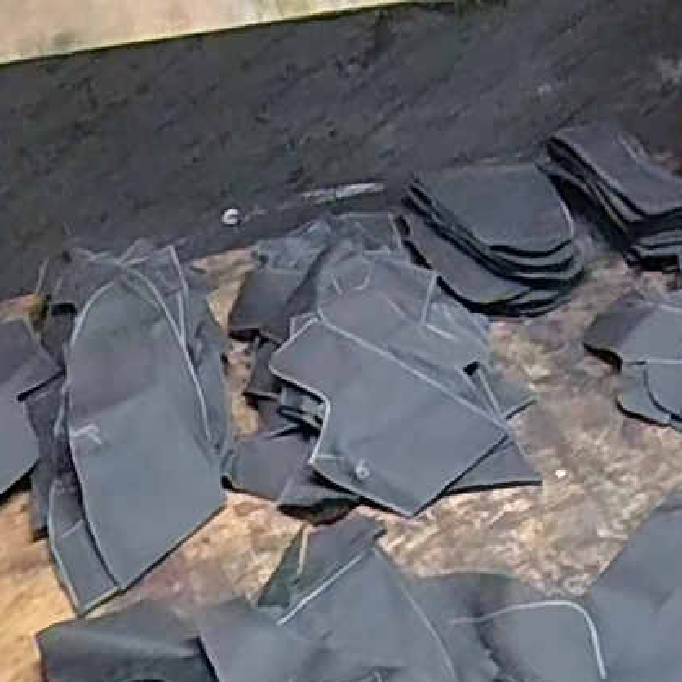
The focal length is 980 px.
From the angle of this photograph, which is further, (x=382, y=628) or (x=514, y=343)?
(x=514, y=343)

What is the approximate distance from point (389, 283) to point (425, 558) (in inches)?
7.23

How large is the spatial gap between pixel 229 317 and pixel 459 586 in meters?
0.267

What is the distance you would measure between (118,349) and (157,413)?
0.046 meters

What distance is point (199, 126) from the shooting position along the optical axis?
0.757m

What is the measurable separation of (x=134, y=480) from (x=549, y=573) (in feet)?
0.734

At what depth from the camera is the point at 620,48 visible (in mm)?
783

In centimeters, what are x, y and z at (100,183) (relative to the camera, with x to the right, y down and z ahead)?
(-18.7, -12.3, 77.3)

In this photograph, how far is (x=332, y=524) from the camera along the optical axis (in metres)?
0.524

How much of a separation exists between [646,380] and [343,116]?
334mm

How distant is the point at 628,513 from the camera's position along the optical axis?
512 mm

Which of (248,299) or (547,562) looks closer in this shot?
(547,562)

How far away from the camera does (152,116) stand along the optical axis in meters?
0.746

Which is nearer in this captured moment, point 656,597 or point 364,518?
point 656,597

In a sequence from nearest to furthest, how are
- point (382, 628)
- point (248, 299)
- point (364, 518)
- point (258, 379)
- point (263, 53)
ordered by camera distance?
point (382, 628)
point (364, 518)
point (258, 379)
point (248, 299)
point (263, 53)

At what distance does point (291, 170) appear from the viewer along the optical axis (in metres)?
0.795

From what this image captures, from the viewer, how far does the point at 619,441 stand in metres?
0.554

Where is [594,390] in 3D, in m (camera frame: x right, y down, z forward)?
(0.155, 0.030, 0.590)

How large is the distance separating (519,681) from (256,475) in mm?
191

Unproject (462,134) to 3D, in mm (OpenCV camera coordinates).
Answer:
(98, -167, 787)

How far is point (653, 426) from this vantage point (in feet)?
1.837

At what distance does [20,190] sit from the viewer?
29.99 inches

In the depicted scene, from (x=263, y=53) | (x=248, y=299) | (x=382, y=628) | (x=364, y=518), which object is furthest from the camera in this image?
(x=263, y=53)
